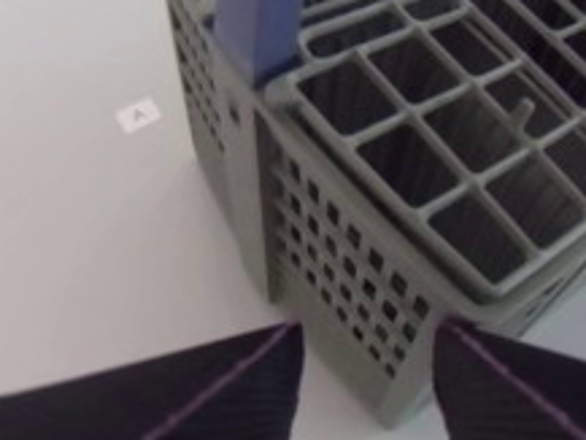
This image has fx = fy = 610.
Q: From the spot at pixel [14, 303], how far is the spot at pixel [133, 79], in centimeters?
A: 12.2 centimeters
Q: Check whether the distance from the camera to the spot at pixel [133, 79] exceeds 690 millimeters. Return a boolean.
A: false
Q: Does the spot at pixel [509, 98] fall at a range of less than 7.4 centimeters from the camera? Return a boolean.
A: false
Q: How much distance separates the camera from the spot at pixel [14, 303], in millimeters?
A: 225 millimeters
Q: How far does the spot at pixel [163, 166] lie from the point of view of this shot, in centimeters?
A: 26.0 centimeters
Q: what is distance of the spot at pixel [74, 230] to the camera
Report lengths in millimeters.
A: 243 millimeters
